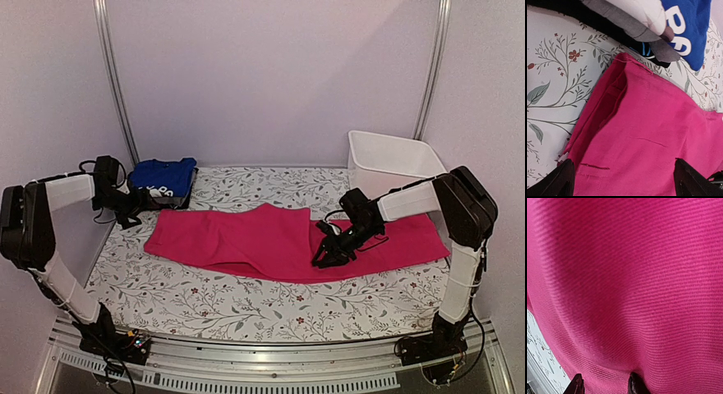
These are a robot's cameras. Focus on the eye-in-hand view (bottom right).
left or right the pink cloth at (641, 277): right
